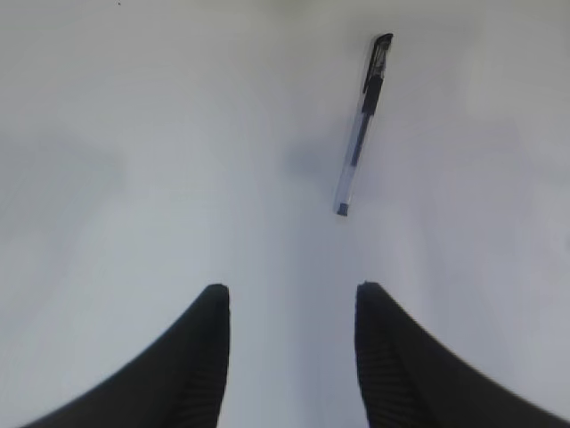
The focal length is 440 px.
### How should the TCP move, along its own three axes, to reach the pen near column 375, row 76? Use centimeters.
6.7 cm to the right, 3.9 cm up, 25.5 cm forward

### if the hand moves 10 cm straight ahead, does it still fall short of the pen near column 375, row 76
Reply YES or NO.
YES

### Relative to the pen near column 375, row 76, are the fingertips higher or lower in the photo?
lower

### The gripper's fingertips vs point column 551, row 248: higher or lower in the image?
lower

